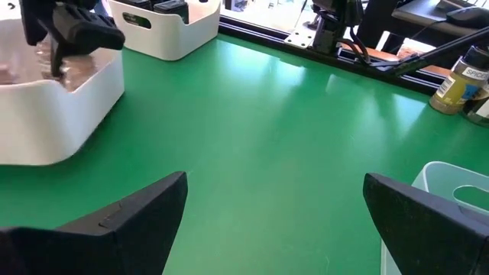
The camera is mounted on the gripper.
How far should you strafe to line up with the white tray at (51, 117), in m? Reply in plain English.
The arm's lateral step to align the jaws with the white tray at (51, 117) is 0.185 m left.
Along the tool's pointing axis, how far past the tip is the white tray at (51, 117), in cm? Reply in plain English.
Depth-wise, along the approach, the white tray at (51, 117) lies in front of the fingers by 11.5 cm.
